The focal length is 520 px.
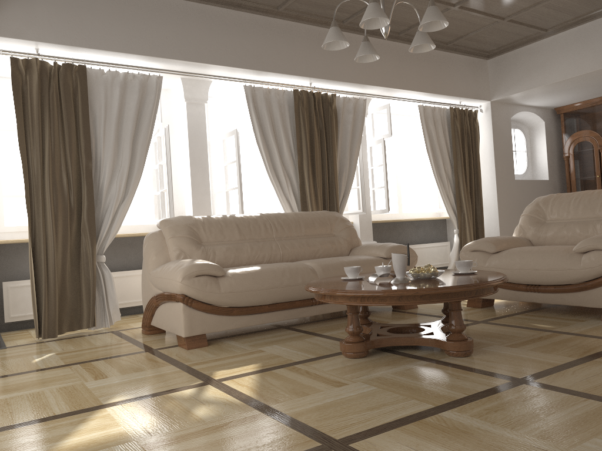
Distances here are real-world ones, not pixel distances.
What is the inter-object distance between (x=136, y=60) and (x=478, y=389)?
12.7 ft

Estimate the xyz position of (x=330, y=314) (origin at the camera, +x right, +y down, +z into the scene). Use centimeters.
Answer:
(25, 75, 438)

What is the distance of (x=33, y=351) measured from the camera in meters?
3.60

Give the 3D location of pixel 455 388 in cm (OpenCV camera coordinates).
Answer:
(65, 69, 220)

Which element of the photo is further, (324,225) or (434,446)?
(324,225)

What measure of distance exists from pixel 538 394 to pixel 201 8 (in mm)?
4216

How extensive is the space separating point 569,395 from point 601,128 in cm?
634

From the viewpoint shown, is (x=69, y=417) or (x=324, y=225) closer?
(x=69, y=417)

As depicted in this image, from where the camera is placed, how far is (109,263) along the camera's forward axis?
16.7ft

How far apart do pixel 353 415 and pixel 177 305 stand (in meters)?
1.76

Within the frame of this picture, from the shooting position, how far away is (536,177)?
25.5ft

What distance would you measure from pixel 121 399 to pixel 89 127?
2.68 metres

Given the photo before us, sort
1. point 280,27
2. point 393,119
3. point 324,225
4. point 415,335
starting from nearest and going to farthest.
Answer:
point 415,335
point 324,225
point 280,27
point 393,119

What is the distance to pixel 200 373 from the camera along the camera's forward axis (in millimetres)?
2709

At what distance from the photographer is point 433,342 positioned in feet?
9.21

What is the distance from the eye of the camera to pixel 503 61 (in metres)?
6.77

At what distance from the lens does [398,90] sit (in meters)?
6.11

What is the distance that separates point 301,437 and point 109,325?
3.03 meters

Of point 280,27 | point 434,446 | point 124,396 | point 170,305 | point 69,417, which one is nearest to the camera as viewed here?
point 434,446

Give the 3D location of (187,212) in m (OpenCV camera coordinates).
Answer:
(-1.16, -0.13, 5.32)

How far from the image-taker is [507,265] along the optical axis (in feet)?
12.9

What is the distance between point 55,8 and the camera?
4094mm

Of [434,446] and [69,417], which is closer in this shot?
[434,446]
